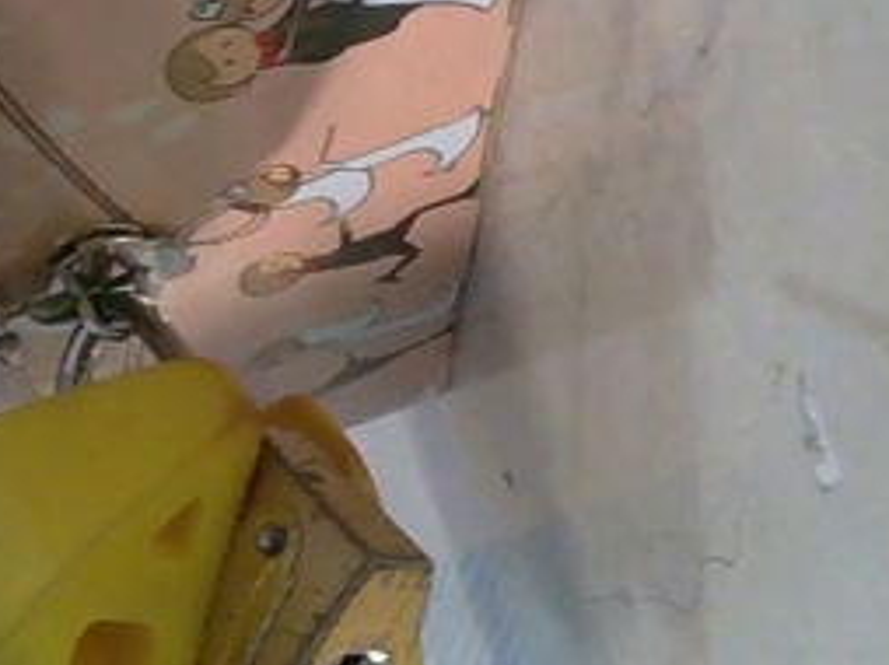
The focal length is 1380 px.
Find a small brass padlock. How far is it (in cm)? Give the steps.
Position in the image: (316, 649)
Endpoints: (218, 598), (407, 662)
Apparent span = √((407 − 218)² + (662 − 598)²) = 200 px
Real span ≈ 1.9 cm
Distance from the camera = focal length × real span ÷ apparent span = 1380 × 1.9 ÷ 200 = 13.1 cm
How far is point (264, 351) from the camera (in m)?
0.225
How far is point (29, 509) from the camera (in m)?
0.129
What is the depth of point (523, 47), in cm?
17.1
